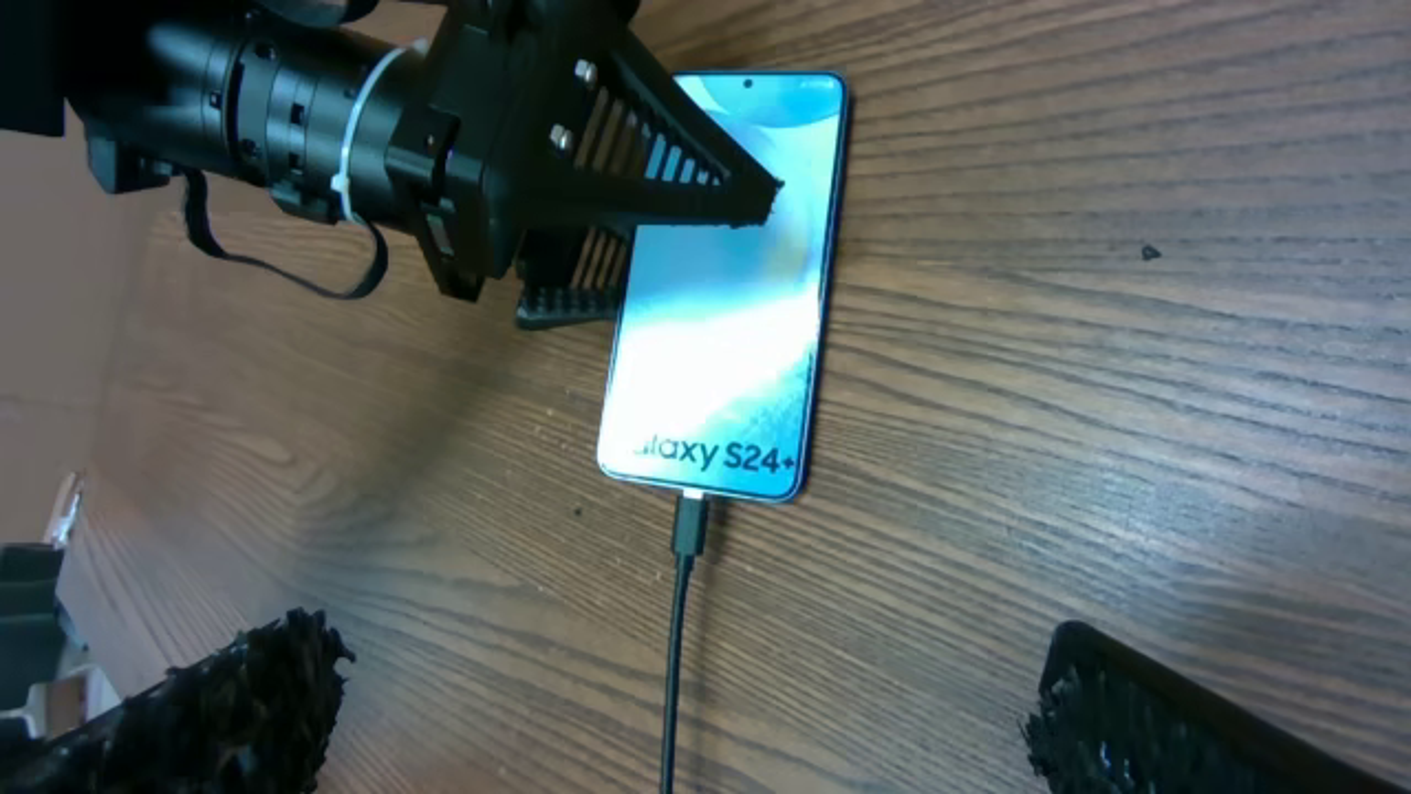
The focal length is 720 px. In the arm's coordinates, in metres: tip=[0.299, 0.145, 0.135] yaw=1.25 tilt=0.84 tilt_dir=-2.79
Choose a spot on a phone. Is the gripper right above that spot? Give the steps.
Phone: at (713, 378)
Spot straight below the gripper: (978, 592)
Error right in the picture ≈ -0.089 m
Error up in the picture ≈ 0.074 m
Picture right, in the arm's axes = (cos(yaw), sin(yaw)) = (cos(1.25), sin(1.25)) = (0.315, 0.949)
Picture up, in the arm's axes = (-sin(yaw), cos(yaw)) = (-0.949, 0.315)
Move = error right · picture right + error up · picture up = -0.089 · (0.315, 0.949) + 0.074 · (-0.949, 0.315) = (-0.098, -0.061) m
Goal = tip + move = (0.299, 0.145) + (-0.098, -0.061) = (0.201, 0.084) m
Length of the move = √((-0.098)² + (-0.061)²) = 0.115 m
Lined up (within 0.02 m)? 0.115 ≥ 0.02, so no
